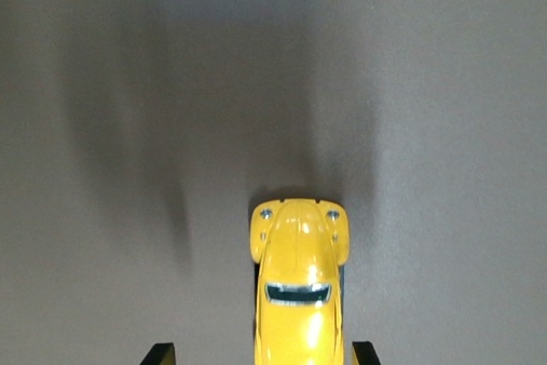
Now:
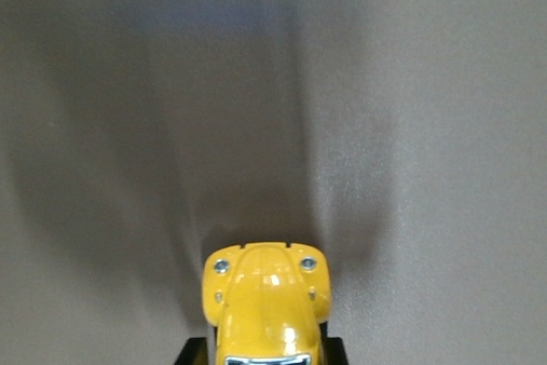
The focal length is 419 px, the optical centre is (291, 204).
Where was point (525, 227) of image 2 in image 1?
[507, 202]
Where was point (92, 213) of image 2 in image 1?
[164, 174]
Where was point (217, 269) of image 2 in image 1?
[262, 215]
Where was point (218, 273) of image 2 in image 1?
[263, 218]
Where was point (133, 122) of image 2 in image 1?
[201, 104]
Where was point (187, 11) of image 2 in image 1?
[248, 22]
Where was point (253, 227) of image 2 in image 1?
[288, 191]
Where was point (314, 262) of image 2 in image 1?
[337, 214]
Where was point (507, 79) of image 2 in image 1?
[494, 82]
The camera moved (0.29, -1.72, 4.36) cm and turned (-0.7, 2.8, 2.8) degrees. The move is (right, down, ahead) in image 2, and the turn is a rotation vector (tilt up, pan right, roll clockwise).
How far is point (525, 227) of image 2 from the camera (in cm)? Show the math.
In image 1: (507, 202)
Lens distortion: small
With the camera's turn undone = (507, 202) rotated by (0.7, -2.8, -2.8) degrees = (481, 187)
Shift in x = 481 − 525 = -44 px
Pixels from centre = 481 − 291 = 190 px
Depth = (focal length × move right − pixels from centre × move ahead) ÷ shift = (419 × 0.29 − 190 × 4.36) ÷ (-44) = (121.51 − 828.4) ÷ (-44) = -706.89 ÷ (-44) = 16.1 cm
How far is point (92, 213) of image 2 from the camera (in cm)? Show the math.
In image 1: (164, 174)
Lens distortion: small
With the camera's turn undone = (164, 174) rotated by (0.7, -2.8, -2.8) degrees = (140, 175)
Shift in x = 140 − 92 = 48 px
Pixels from centre = 140 − 291 = -151 px
Depth = (focal length × move right − pixels from centre × move ahead) ÷ shift = (419 × 0.29 − (-151) × 4.36) ÷ 48 = (121.51 − (-658.36)) ÷ 48 = 779.87 ÷ 48 = 16.2 cm
